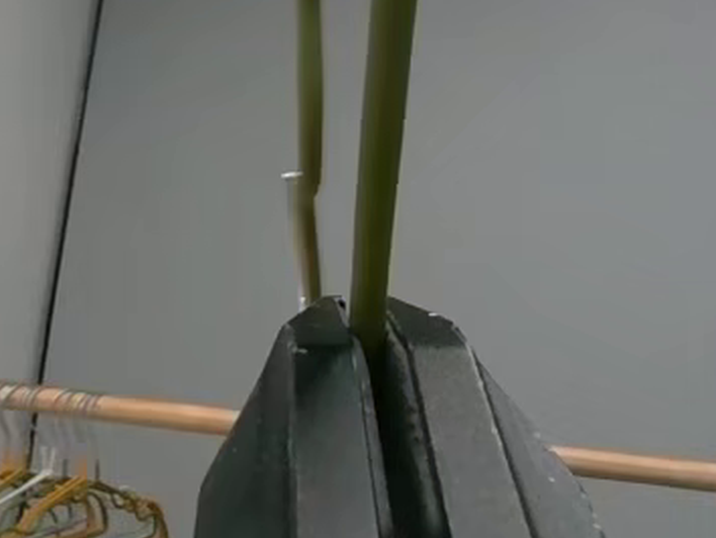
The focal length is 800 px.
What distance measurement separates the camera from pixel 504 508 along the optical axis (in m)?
0.065

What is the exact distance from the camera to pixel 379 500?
0.212 feet

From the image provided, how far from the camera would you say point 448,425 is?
7.1 centimetres

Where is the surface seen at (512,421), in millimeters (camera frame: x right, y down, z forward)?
(14, 14, 74)

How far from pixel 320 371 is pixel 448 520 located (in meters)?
0.019

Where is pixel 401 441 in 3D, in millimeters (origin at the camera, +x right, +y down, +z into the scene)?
(4, 16, 72)

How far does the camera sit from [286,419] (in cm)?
7.2

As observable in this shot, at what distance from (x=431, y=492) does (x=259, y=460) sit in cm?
1.5

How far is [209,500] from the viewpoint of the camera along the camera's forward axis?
6.8 centimetres

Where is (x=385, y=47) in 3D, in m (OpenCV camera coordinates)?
(0.003, -0.021, 0.077)

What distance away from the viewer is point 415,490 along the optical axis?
6.7cm

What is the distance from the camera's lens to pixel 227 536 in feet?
0.209

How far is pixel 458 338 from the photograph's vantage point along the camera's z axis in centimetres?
8.2

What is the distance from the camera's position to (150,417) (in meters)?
0.769
